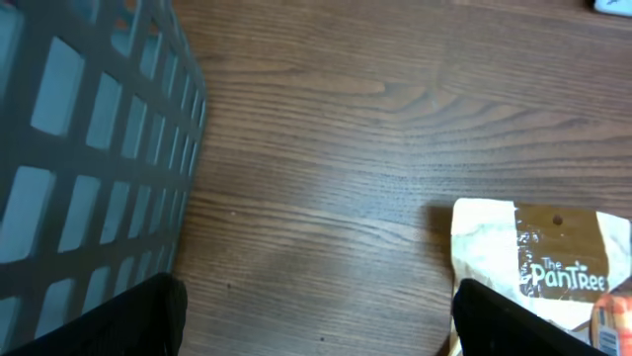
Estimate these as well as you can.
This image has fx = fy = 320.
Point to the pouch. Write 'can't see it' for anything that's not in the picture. (538, 258)
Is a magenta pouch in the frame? no
